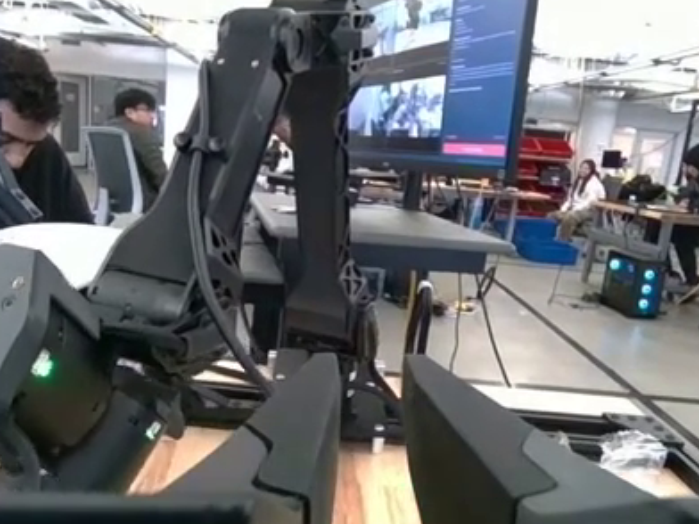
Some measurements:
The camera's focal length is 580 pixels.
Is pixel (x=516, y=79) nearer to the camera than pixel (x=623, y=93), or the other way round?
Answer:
pixel (x=516, y=79)
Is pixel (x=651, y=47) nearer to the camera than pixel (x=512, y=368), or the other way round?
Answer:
pixel (x=512, y=368)
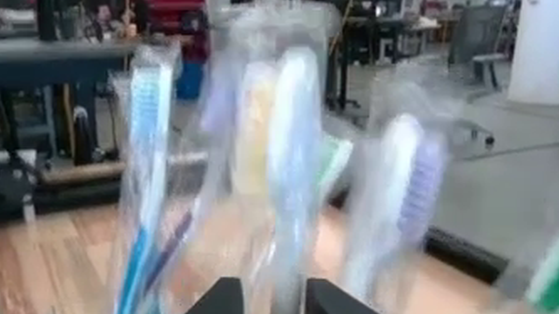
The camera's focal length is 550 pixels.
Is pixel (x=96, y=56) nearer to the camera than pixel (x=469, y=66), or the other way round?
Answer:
pixel (x=96, y=56)
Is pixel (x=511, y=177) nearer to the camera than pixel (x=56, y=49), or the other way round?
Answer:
pixel (x=56, y=49)
